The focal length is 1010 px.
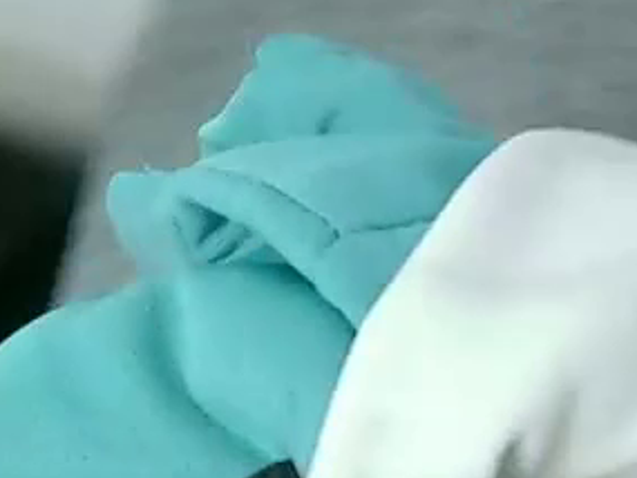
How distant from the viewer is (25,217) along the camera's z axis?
695 millimetres

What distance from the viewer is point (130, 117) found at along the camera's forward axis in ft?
1.92

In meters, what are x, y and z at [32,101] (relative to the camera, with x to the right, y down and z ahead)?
(-0.213, -0.101, 0.795)

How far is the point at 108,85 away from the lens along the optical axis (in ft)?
2.44

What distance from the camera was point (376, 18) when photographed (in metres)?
0.52

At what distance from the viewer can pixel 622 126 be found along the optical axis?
1.380 feet

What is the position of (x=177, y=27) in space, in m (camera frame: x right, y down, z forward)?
(-0.079, -0.120, 0.600)

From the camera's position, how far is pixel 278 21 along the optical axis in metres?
0.56

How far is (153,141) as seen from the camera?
56.5cm

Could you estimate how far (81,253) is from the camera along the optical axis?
0.57m

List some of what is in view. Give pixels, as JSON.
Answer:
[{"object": "teal shirt", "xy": [130, 387]}]
